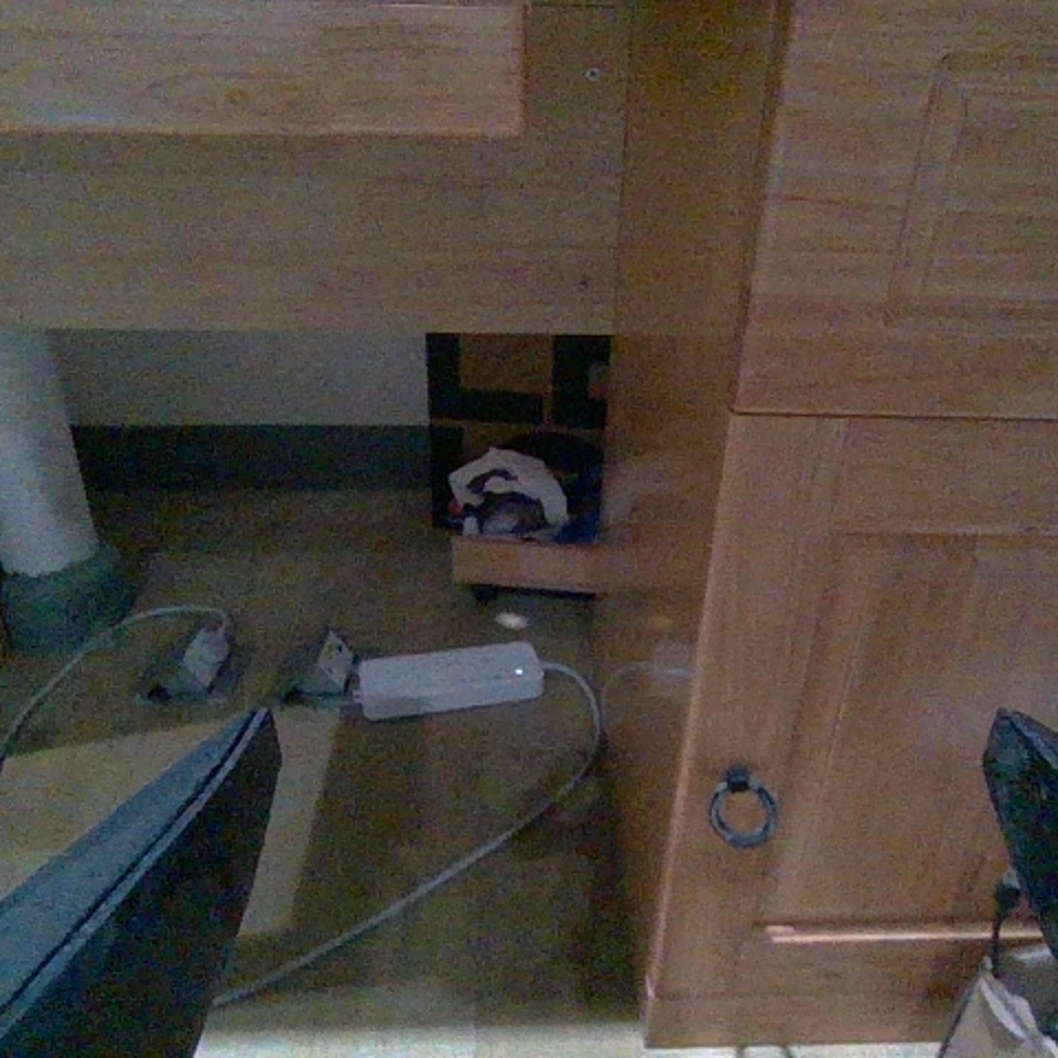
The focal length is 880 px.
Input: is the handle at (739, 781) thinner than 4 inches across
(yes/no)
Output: yes
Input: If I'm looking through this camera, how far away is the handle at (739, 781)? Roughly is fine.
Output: It's 21 inches away.
